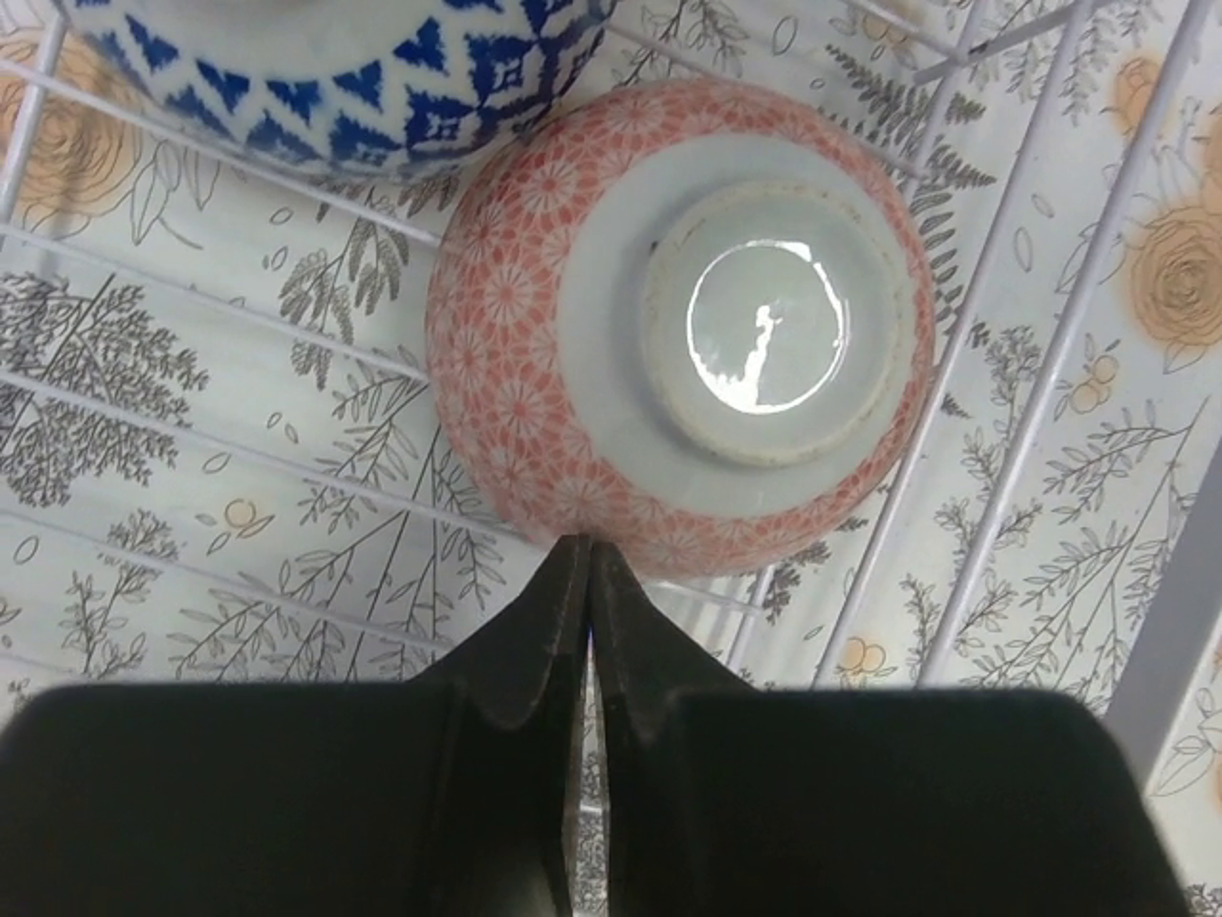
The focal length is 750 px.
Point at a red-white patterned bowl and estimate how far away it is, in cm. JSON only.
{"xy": [680, 291], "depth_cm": 12.2}
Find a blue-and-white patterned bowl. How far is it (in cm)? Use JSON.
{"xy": [319, 86], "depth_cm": 12.2}
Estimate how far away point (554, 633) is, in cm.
9.5
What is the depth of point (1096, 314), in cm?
22.2
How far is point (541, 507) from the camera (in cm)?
14.8
